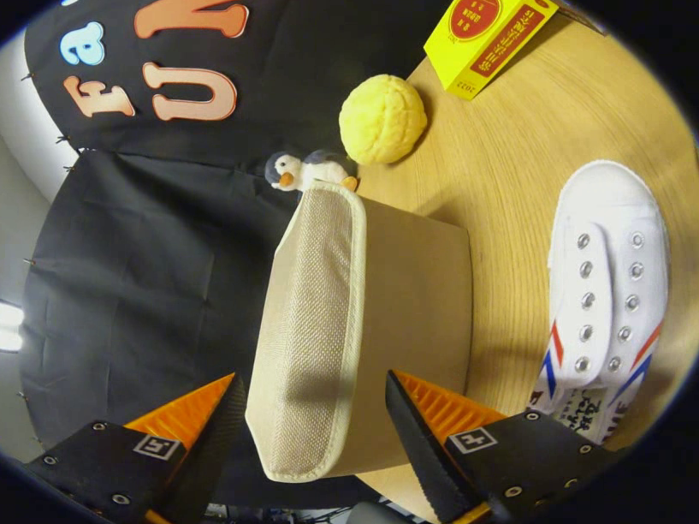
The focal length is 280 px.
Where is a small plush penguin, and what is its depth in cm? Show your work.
Position in the image: (289, 172)
Edge pixels: (265, 170), (348, 170)
Size in pixels = 348 - 265 = 83 px
Physical size ~ 18.4 cm
Depth = focal length * physical size / size in pixels = 280 * 18.4 / 83 = 62.1 cm
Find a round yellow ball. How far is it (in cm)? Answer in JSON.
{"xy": [381, 119], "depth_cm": 35.2}
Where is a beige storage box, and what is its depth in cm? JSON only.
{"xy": [327, 352], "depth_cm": 15.4}
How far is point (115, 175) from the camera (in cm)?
97.7
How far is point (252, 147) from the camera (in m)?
0.909
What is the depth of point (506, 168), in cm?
21.4
